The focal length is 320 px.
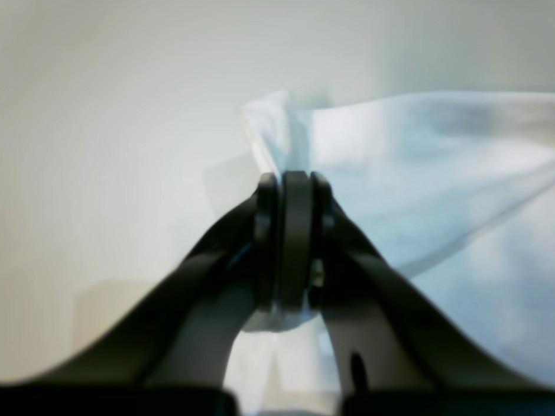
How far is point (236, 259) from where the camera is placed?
0.269 ft

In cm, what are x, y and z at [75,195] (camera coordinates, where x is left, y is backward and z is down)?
(10.5, -17.3, -0.7)

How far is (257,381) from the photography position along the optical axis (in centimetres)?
15.0

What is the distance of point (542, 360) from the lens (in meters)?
0.146

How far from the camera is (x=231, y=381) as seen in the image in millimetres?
150

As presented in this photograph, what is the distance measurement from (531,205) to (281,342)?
0.144 meters

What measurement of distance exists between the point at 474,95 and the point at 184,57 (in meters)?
0.163

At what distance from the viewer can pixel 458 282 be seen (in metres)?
0.153

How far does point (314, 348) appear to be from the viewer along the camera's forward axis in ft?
0.495

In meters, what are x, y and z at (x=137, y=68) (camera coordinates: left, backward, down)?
(0.079, -0.186, -0.079)

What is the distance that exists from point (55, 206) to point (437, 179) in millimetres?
198

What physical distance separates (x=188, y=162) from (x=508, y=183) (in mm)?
167

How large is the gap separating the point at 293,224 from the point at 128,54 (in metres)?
0.159

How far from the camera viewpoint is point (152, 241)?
166 millimetres

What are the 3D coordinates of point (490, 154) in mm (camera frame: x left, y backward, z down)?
(-112, -163, -28)

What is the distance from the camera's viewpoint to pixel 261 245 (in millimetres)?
92

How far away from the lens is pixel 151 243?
0.166 metres

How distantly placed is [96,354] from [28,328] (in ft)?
0.475
